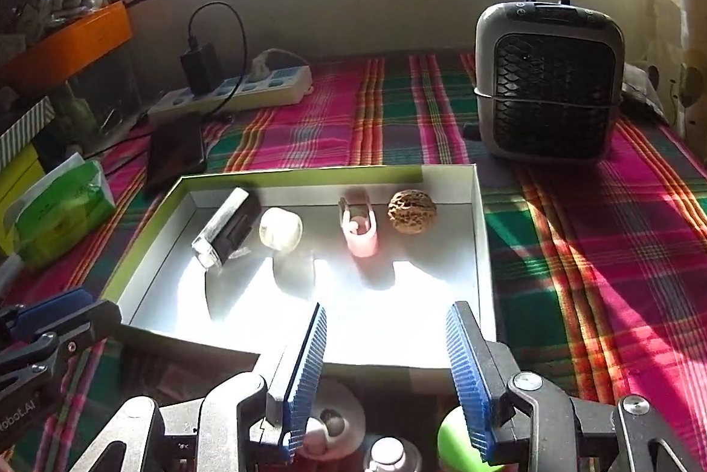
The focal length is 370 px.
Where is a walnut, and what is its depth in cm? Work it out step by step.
Position in the image: (411, 211)
Edge pixels: (387, 212), (436, 212)
Size in pixels = 436 - 387 = 49 px
True size ≈ 3.2 cm
Distance = focal length · true size / size in pixels = 370 · 3.2 / 49 = 24.2 cm
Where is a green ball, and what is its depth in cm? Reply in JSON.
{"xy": [461, 452], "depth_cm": 12.5}
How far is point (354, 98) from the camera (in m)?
0.44
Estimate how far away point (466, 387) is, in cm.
8.9
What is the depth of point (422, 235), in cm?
25.4
